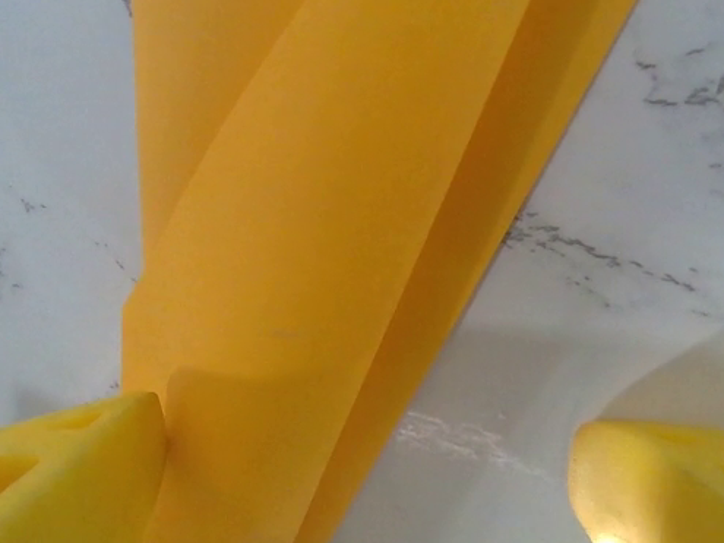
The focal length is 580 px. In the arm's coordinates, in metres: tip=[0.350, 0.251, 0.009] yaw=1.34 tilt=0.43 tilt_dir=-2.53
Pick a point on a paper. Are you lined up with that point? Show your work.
Paper: at (323, 207)
Spot straight below the gripper: (390, 415)
Gap right in the image ~ -0.007 m
Gap up in the image ~ 0.036 m
Image right, in the arm's axes = (cos(yaw), sin(yaw)) = (cos(1.34), sin(1.34)) = (0.229, 0.973)
Image up, in the arm's axes = (-sin(yaw), cos(yaw)) = (-0.973, 0.229)
Move = gap right * image right + gap up * image up = -0.007 * (0.229, 0.973) + 0.036 * (-0.973, 0.229) = (-0.037, 0.001) m
Goal = tip + move = (0.350, 0.251) + (-0.037, 0.001) = (0.313, 0.252) m
Distance to move = sqrt((-0.037)**2 + 0.001**2) = 0.037 m
Lined up (within 0.02 m)? 0.037 >= 0.02, so no
